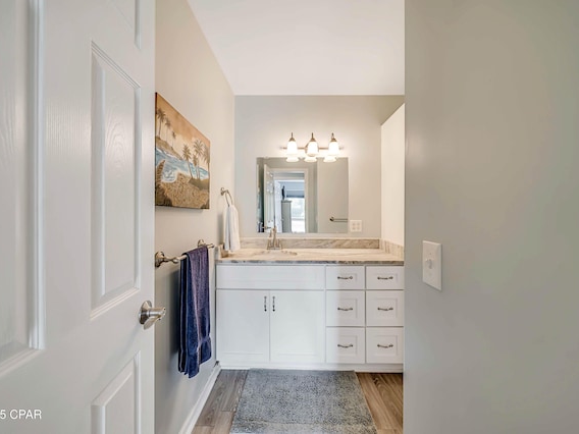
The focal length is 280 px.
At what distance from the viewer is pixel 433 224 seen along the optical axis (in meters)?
0.75

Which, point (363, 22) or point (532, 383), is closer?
point (532, 383)

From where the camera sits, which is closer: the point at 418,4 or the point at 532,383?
the point at 532,383

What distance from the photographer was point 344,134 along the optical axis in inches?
112

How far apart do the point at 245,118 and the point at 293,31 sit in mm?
1127

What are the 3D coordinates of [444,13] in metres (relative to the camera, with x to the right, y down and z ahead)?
(0.38, -0.50, 0.68)

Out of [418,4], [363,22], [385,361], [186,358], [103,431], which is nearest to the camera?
[103,431]

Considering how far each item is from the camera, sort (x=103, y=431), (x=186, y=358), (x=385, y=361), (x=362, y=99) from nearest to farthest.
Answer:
(x=103, y=431)
(x=186, y=358)
(x=385, y=361)
(x=362, y=99)

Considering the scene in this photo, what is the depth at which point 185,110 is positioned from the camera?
1.57 m

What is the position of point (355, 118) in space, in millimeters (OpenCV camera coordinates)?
(673, -1004, 2821)

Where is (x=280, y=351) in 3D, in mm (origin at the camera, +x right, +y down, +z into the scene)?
(-67, 1068, 2202)

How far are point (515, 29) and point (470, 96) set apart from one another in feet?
0.44

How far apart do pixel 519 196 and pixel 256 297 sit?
6.55ft

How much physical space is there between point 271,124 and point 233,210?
3.53ft

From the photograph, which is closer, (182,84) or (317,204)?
(182,84)

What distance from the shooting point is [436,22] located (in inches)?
28.0

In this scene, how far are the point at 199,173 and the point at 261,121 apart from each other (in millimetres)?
1359

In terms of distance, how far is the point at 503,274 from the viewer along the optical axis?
19.5 inches

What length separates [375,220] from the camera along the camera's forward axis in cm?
283

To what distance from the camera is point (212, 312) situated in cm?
216

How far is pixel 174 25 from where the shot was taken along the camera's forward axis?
4.70 ft

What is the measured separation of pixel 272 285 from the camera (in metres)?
2.22

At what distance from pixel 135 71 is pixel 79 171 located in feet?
1.20
